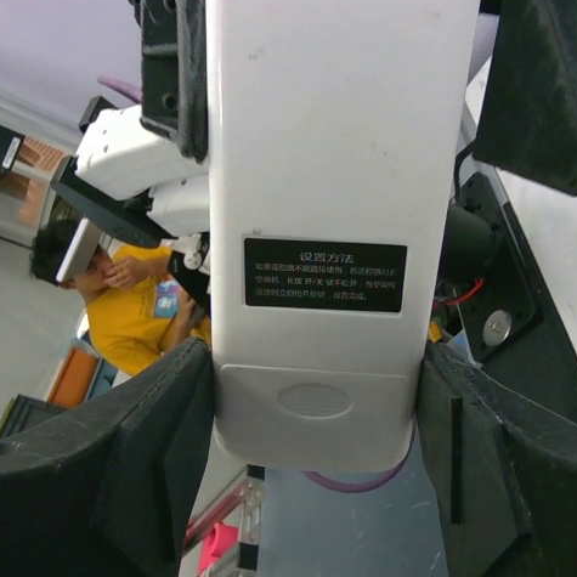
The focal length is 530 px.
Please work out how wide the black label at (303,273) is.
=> 1.6 centimeters
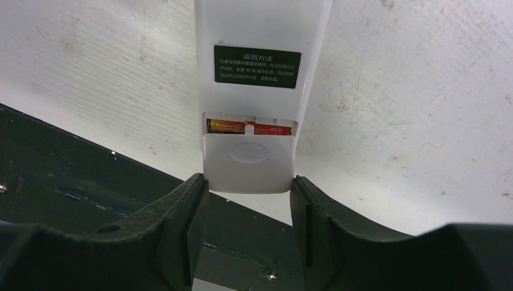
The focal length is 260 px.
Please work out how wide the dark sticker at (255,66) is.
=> 1.6 centimeters
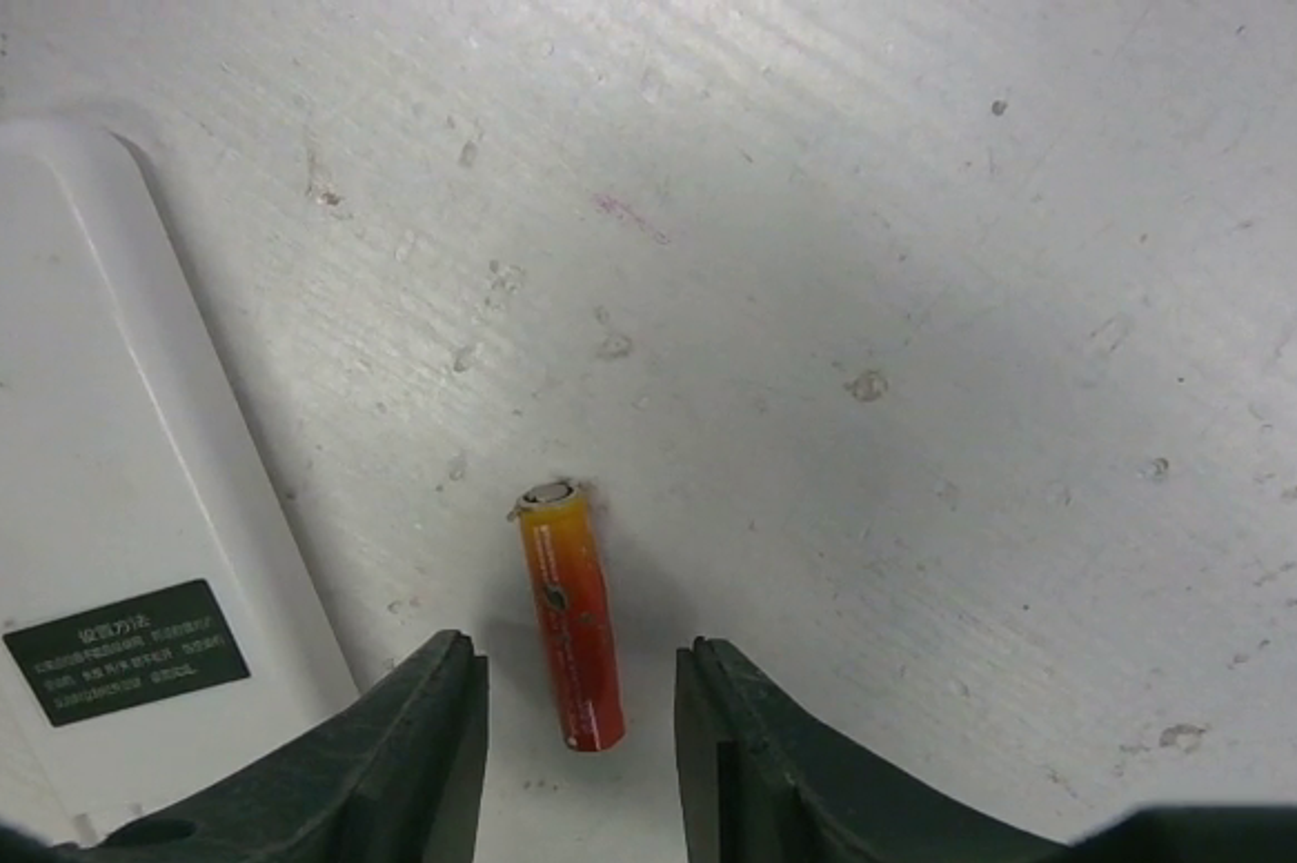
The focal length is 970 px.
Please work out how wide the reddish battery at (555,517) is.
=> 1.1 centimeters
